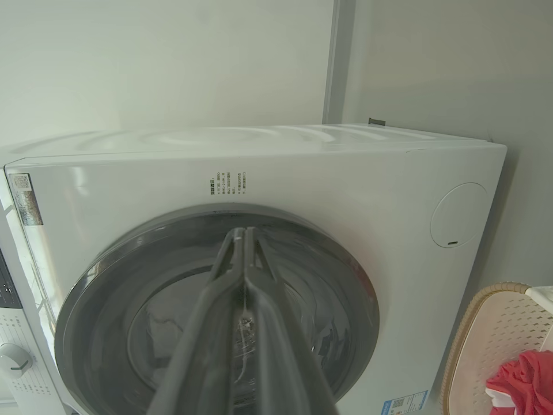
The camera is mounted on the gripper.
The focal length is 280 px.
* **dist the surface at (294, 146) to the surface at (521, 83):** 14.7 inches
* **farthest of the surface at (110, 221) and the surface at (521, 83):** the surface at (521, 83)
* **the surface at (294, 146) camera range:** 17.7 inches
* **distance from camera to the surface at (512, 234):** 19.2 inches
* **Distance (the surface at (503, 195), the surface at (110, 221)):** 24.4 inches
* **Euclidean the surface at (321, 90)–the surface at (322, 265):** 30.1 inches
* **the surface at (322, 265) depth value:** 16.7 inches
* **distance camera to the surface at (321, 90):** 39.9 inches
